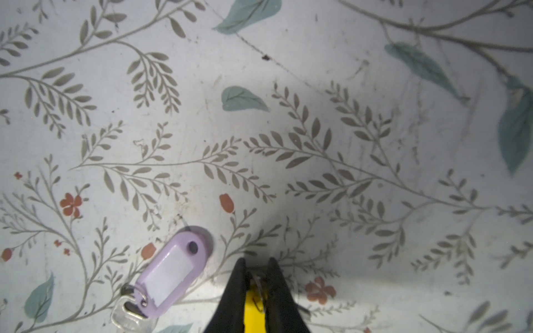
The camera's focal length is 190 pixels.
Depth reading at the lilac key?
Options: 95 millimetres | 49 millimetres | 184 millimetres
95 millimetres
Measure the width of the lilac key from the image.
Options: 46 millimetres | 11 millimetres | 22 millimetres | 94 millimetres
22 millimetres
